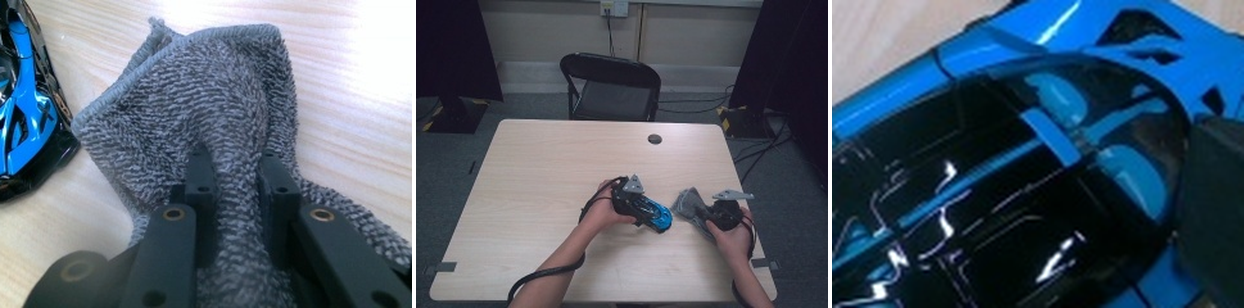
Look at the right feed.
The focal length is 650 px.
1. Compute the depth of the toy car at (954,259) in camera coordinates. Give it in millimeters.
95
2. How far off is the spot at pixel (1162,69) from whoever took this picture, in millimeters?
131
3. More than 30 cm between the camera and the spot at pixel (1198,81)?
No
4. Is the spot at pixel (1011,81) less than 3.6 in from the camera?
No
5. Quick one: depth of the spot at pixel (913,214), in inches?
3.8
